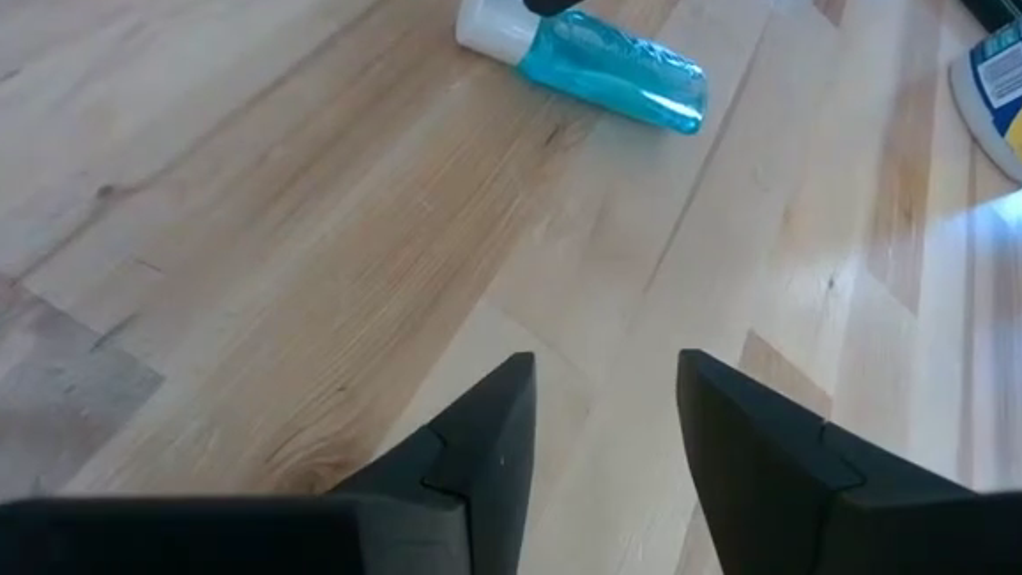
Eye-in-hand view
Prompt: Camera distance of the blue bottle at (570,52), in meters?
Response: roughly 0.181 m

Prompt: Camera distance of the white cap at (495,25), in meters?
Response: roughly 0.173 m

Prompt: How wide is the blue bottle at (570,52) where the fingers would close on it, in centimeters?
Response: roughly 2.7 cm

